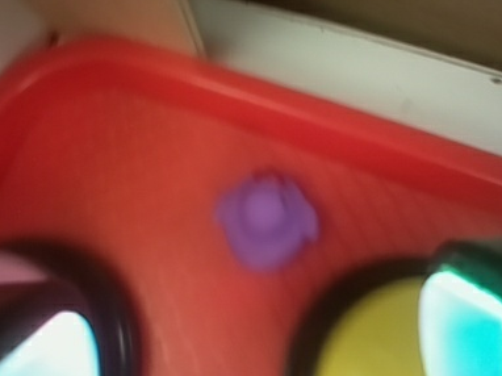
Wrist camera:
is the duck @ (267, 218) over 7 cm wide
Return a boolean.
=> False
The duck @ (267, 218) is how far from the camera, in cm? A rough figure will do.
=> ~14 cm.
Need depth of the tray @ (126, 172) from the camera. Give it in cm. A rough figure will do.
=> ~17 cm.
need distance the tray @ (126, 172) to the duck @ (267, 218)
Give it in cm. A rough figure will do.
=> ~6 cm.
